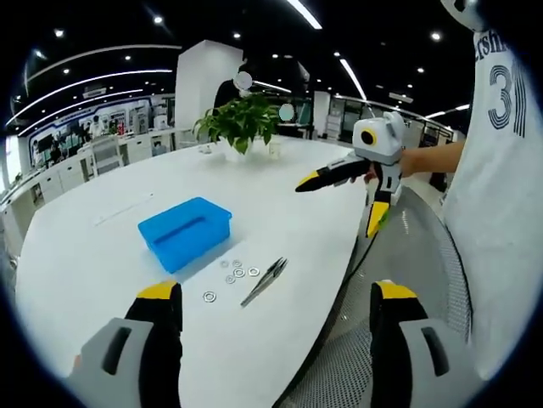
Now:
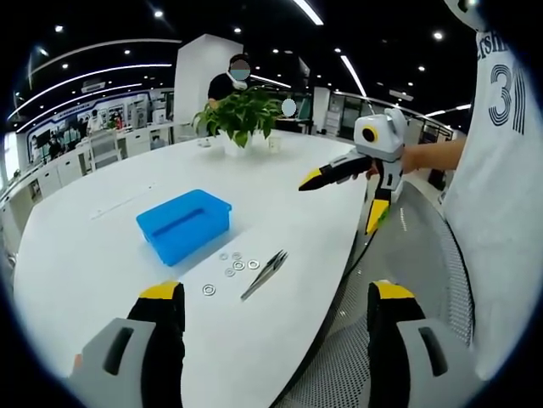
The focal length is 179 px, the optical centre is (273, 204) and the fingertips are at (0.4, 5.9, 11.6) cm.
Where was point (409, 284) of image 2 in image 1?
[411, 285]
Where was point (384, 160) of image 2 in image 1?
[383, 163]
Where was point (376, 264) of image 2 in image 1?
[376, 268]
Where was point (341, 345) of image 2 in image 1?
[342, 348]
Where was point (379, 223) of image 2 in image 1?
[380, 225]
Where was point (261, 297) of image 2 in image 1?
[261, 303]
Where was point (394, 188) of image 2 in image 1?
[394, 190]
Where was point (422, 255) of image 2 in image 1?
[423, 258]
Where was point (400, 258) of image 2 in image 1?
[401, 262]
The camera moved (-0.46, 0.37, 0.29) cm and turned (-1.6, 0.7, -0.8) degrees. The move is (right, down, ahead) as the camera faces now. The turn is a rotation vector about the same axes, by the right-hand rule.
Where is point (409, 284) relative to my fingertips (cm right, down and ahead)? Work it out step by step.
In image 1: (411, 285)
Lens distortion: too large to triangulate
Depth ~ 19.1 cm
Right of the camera ~ 20.5 cm
Down from the camera ~ 11.9 cm
From the fingertips = (right, down, depth) - fingertips = (20.5, 11.9, 19.1) - (0.4, 5.9, 11.6) = (20.1, 6.0, 7.5) cm
Between the fingers? no
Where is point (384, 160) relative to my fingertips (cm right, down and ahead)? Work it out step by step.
In image 1: (383, 163)
Lens distortion: too large to triangulate
Depth ~ 22.9 cm
Right of the camera ~ 17.0 cm
Down from the camera ~ -6.8 cm
From the fingertips = (right, down, depth) - fingertips = (17.0, -6.8, 22.9) - (0.4, 5.9, 11.6) = (16.6, -12.7, 11.3) cm
Between the fingers? no
